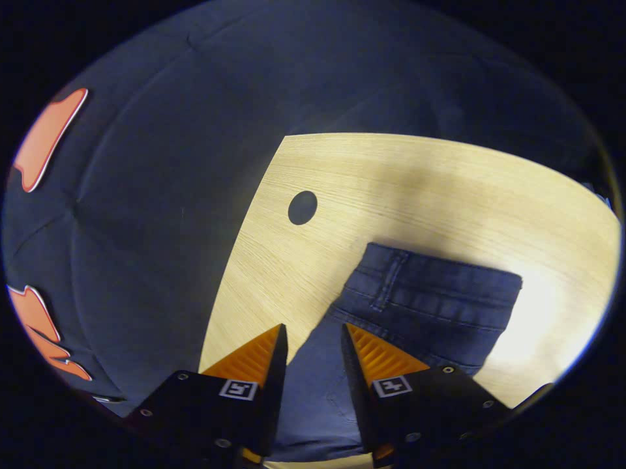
Nearer to camera: the waistband at (x=442, y=286), or the point at (x=168, y=354)?
Answer:
The waistband at (x=442, y=286)
Please tell me the depth of the point at (x=158, y=344) as seen from the camera.
Answer:
31.4 centimetres
Where along the depth axis is the point at (x=454, y=228), counting from the camera?
Answer:
17.1 centimetres
If I'm looking through this camera, how far away is the point at (x=471, y=283)?
Answer:
13.1 centimetres
